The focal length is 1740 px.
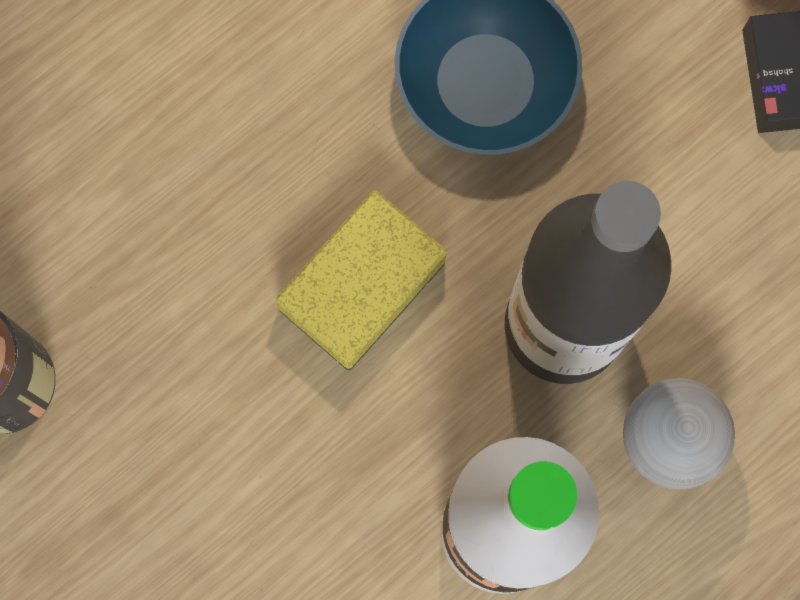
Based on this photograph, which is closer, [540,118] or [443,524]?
[443,524]

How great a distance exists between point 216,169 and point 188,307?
0.091m

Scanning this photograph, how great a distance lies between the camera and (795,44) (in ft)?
3.617

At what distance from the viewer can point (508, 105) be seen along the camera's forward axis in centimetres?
111.9

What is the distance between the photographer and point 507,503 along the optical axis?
0.805 meters

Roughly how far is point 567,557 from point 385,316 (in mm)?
244

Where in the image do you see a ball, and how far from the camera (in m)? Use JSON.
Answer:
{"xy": [678, 433], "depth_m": 1.018}

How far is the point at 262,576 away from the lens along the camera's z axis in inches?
42.02

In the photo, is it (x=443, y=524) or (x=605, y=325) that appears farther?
(x=443, y=524)

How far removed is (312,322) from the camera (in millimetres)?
1061

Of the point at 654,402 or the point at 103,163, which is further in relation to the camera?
the point at 103,163

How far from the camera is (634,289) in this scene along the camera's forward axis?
87.9cm

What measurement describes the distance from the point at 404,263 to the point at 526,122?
126mm

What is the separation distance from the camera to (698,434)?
3.340 feet

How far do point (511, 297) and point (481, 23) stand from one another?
19.8 centimetres

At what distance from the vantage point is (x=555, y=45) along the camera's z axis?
43.70 inches

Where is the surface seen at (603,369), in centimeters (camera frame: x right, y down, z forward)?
(12.5, 4.3, 107.5)

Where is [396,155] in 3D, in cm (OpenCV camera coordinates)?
(-0.2, -9.2, 111.7)
